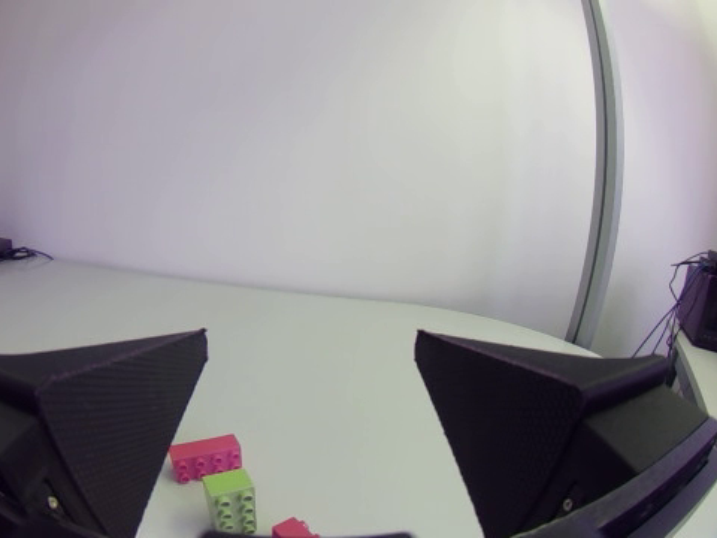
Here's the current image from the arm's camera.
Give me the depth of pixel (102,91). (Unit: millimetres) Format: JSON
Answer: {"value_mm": 648}
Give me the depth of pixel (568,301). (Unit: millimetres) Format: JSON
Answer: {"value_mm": 863}
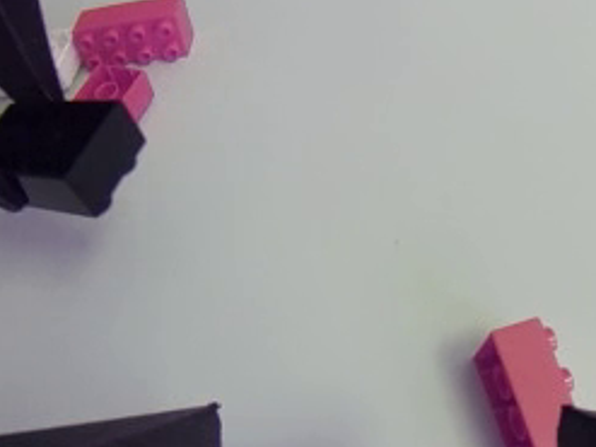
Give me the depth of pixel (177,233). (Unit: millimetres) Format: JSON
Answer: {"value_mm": 240}
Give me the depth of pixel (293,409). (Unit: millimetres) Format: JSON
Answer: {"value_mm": 198}
